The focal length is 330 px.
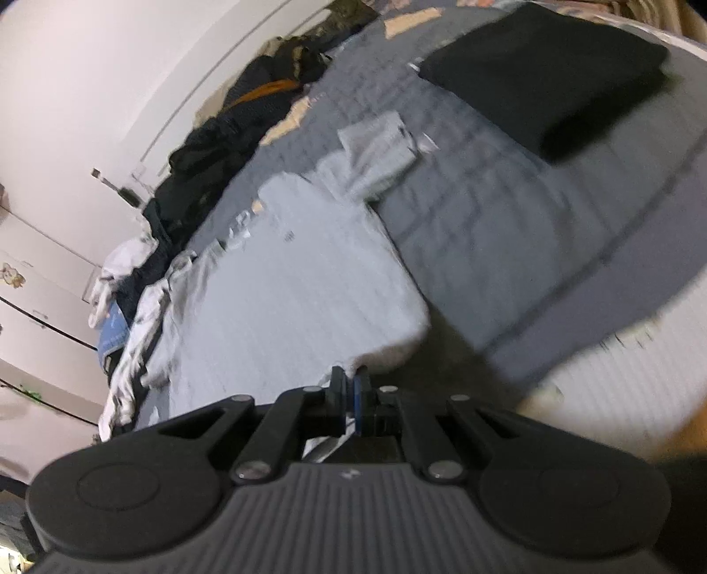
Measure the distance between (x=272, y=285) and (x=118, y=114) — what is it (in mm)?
1966

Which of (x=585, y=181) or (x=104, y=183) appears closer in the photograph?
(x=585, y=181)

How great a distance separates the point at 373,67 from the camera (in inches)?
27.21

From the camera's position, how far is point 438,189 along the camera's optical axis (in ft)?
1.202

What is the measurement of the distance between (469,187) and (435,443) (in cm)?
33.0

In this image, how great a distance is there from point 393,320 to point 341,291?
92mm

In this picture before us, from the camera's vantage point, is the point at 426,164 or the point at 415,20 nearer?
the point at 426,164

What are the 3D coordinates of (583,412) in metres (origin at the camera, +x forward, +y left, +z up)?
(0.202, -0.187, -0.092)

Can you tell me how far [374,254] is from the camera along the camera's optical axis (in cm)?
38.5

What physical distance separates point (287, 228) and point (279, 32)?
1.525 metres

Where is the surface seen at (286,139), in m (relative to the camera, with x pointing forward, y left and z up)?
(0.817, 0.172, 0.432)

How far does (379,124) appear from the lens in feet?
1.631

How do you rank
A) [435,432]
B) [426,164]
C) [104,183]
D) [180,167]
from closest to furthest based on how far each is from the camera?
[435,432] → [426,164] → [180,167] → [104,183]

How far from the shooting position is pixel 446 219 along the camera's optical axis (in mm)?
341

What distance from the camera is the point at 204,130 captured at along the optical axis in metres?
0.937

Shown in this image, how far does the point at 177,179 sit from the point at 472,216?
96.5 cm

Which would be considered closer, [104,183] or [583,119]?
[583,119]

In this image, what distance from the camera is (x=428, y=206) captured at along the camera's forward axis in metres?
0.365

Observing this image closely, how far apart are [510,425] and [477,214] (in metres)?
0.288

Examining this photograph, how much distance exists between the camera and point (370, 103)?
1.936ft

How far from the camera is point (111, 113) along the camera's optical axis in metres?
1.412

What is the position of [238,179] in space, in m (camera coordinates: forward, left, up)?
(0.911, 0.334, 0.357)

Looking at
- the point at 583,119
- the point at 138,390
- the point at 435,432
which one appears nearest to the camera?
the point at 435,432
